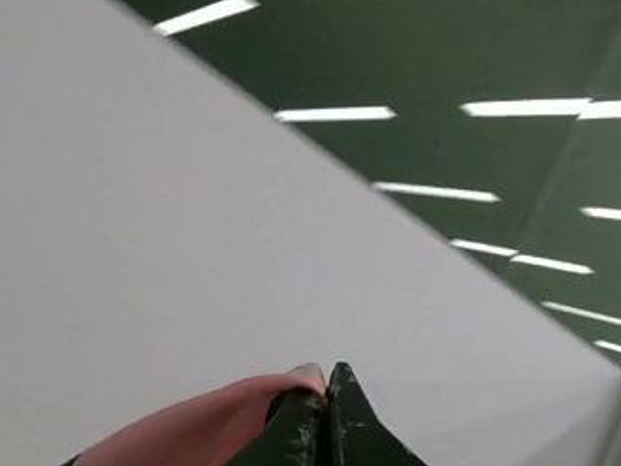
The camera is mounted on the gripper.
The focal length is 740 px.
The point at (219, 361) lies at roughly 0.69 m from the camera.
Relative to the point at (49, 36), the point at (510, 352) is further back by 0.32 m.
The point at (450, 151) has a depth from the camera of 0.79 m.
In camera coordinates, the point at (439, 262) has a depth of 0.83 m.
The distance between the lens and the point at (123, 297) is 0.64 m.
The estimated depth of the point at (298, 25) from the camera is 0.70 m.
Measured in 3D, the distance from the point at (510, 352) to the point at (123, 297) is 0.51 m.
